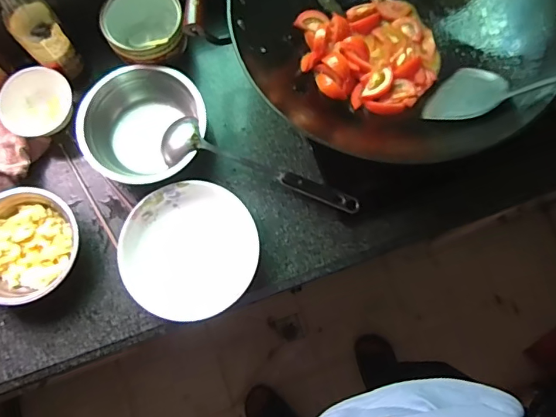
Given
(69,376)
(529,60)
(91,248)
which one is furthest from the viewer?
(69,376)

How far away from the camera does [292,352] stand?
1501mm

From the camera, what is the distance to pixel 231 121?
79.5 cm

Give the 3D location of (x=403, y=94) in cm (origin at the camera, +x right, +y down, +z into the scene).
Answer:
(18.8, -17.1, 69.5)

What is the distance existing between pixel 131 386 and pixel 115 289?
0.918 metres

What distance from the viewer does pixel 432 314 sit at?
154.8cm

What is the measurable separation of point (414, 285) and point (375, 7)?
1.040 meters

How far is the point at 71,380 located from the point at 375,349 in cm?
94.4

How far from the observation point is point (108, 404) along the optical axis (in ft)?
4.811

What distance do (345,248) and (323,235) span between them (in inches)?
1.59

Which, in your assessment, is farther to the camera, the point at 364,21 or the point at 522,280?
the point at 522,280

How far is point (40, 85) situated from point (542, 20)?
76.8 cm

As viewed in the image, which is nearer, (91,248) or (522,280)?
(91,248)

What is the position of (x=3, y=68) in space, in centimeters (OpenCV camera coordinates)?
(-44.2, -22.5, 74.4)

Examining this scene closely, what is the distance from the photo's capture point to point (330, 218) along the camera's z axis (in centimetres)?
73.1

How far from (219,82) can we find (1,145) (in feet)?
1.191

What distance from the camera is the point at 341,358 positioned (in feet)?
4.982

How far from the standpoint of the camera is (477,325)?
1535mm

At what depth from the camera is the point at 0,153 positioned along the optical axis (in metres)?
0.725

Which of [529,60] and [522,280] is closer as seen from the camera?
[529,60]

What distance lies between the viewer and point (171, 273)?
2.268 ft

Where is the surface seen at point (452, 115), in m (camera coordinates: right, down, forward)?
(0.245, -0.131, 0.653)

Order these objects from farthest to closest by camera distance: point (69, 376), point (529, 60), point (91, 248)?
point (69, 376) → point (91, 248) → point (529, 60)
